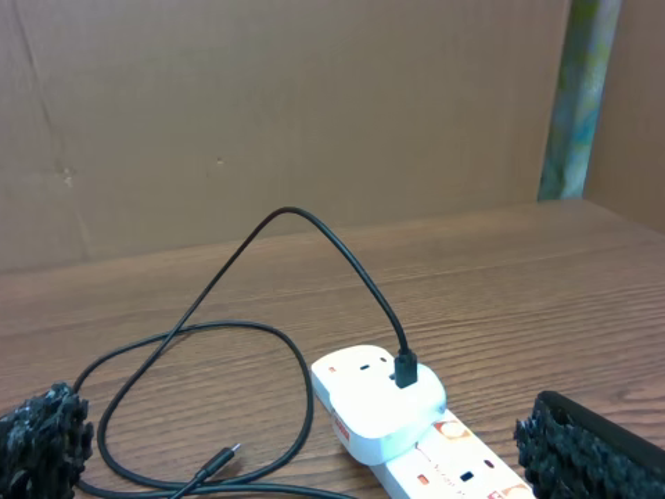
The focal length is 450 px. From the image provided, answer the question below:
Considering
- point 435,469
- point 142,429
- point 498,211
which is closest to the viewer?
point 435,469

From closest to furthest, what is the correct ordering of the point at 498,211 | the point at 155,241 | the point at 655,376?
the point at 655,376 < the point at 155,241 < the point at 498,211

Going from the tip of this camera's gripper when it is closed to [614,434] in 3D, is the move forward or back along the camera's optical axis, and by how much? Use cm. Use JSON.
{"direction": "back", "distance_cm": 2.1}

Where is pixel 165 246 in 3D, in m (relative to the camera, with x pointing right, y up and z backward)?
(-0.230, 0.005, -0.609)

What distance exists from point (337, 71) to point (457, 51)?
16.3 centimetres

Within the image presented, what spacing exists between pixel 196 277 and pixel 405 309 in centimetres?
25.1

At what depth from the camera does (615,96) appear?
63.1 centimetres

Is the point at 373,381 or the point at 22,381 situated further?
the point at 22,381

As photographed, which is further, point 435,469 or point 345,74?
point 345,74

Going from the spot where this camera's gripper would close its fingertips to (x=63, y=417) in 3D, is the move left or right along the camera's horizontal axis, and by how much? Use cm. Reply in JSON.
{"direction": "left", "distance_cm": 4.7}

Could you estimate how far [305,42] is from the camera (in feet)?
1.797

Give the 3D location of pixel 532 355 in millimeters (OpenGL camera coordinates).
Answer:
(168, -89, -384)

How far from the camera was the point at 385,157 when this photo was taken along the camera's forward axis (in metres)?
0.629

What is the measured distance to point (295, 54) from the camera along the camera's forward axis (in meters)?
0.551

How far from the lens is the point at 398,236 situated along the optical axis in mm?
617

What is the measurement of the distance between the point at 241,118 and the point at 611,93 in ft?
1.674

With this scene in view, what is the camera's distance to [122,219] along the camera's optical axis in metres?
0.583

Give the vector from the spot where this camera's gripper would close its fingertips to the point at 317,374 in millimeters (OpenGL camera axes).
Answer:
(-7, -59, -240)

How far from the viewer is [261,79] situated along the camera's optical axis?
554mm

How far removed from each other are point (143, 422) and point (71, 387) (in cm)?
8.8

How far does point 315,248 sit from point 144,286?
0.706 feet

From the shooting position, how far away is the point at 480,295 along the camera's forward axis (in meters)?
0.471

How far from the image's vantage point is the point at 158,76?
528 mm

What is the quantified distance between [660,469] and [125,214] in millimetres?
613

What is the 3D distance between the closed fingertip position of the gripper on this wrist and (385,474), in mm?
198

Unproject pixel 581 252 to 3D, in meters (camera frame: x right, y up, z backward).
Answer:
(0.297, -0.004, -0.548)

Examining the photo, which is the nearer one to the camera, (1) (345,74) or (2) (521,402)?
(2) (521,402)
